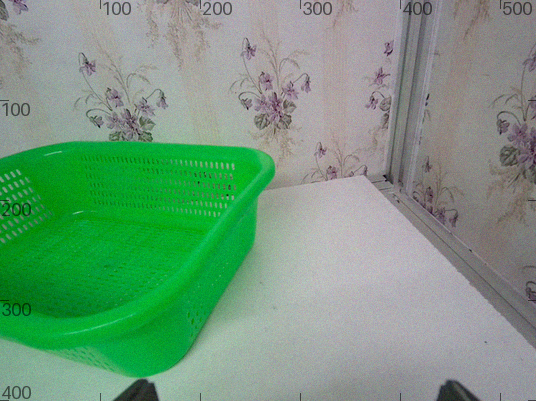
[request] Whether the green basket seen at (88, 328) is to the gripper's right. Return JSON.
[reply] {"answer": false}
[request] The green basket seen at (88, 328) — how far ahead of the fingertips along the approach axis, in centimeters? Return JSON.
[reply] {"answer_cm": 5.0}
